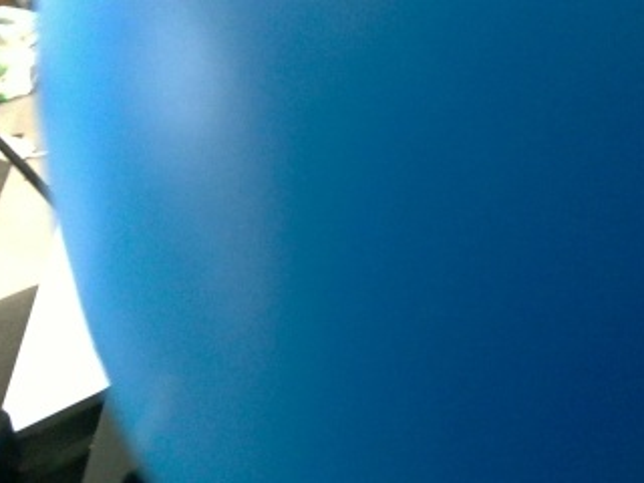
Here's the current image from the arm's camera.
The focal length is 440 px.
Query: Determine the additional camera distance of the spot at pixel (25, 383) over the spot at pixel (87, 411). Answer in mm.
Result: About 222 millimetres
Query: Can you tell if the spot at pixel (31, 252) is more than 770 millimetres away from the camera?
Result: Yes
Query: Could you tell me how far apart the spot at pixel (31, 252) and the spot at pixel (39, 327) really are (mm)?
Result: About 1304 millimetres
